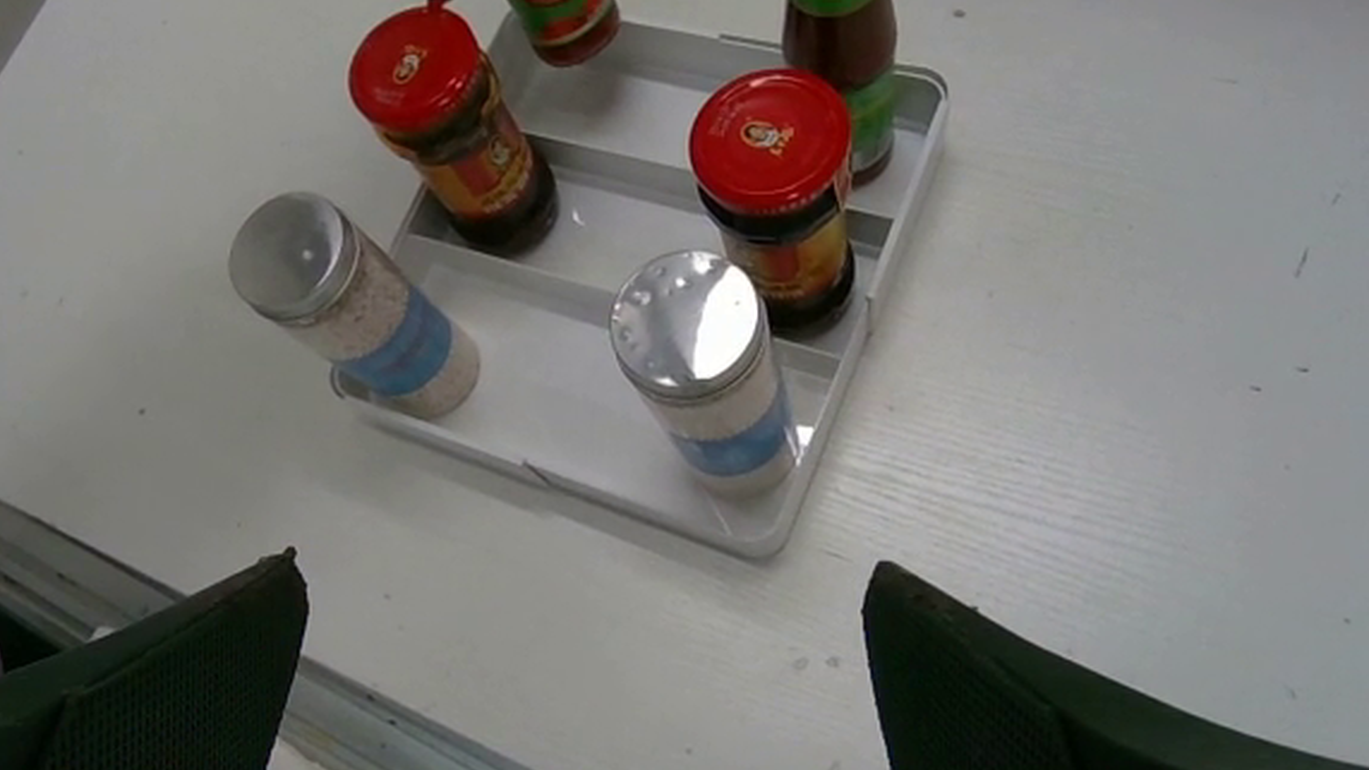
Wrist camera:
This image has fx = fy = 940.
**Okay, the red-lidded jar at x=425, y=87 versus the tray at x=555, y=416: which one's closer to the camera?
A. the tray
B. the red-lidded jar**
B

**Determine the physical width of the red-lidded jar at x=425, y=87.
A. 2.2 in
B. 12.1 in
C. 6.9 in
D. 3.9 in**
A

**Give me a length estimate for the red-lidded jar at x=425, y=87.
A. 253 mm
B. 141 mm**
B

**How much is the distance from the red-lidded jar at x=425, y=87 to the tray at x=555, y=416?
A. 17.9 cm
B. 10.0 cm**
A

